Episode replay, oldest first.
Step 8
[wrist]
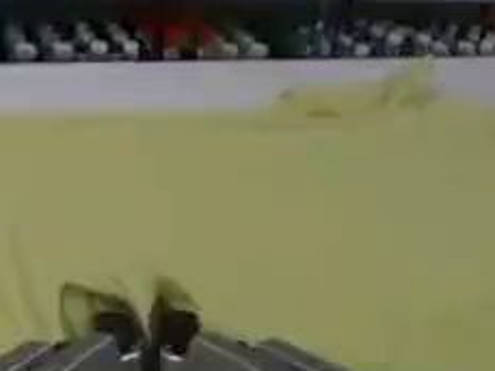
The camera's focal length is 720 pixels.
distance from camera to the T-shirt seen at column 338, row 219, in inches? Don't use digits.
seventeen inches

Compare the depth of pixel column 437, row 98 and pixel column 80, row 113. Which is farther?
pixel column 437, row 98

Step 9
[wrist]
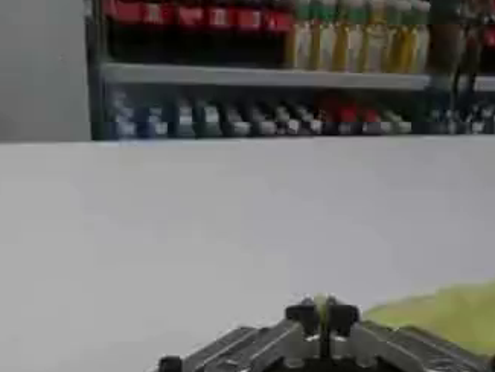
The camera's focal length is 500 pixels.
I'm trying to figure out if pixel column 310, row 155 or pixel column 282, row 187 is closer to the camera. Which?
pixel column 282, row 187

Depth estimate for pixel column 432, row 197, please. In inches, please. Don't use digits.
eighteen inches

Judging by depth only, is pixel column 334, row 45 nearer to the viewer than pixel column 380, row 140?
no

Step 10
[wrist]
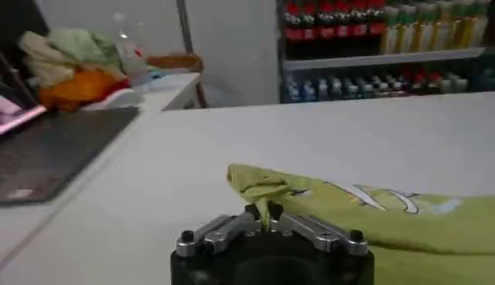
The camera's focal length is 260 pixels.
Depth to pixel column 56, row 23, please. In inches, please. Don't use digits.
seventy-three inches

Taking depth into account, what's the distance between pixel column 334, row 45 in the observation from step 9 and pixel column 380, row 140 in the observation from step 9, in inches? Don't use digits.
thirty-one inches

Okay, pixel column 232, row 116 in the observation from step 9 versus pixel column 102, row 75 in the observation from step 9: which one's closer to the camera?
pixel column 102, row 75 in the observation from step 9

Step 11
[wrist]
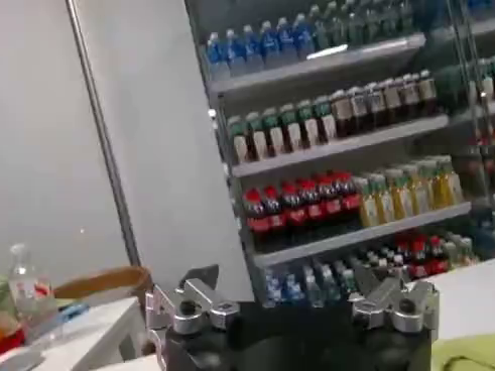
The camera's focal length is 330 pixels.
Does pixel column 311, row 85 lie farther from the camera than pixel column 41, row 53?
no

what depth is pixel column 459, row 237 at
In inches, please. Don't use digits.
fifty-two inches

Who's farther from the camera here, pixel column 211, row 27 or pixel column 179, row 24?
pixel column 179, row 24

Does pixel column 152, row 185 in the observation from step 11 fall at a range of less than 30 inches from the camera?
no

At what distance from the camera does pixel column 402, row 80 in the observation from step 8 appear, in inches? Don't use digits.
twenty-seven inches

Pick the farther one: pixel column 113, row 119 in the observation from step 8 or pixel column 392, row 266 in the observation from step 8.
pixel column 113, row 119 in the observation from step 8

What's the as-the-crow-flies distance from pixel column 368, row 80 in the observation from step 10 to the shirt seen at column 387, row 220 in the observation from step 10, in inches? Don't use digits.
fifty inches

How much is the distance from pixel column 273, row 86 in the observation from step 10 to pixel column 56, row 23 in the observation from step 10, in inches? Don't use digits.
sixty-five inches

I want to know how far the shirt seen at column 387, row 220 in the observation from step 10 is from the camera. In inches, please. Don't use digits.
eleven inches

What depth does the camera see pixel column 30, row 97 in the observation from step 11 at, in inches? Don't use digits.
seventy-three inches

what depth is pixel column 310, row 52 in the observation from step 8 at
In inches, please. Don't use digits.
fifty-nine inches

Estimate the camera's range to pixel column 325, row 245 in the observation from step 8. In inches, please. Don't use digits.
sixteen inches

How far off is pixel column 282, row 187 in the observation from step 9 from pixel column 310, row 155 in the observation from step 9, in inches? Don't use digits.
four inches

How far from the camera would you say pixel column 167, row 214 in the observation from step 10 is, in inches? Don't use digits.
thirteen inches

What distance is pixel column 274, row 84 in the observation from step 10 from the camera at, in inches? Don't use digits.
seventy-three inches

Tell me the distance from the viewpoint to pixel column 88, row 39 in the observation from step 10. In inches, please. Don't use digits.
thirty inches

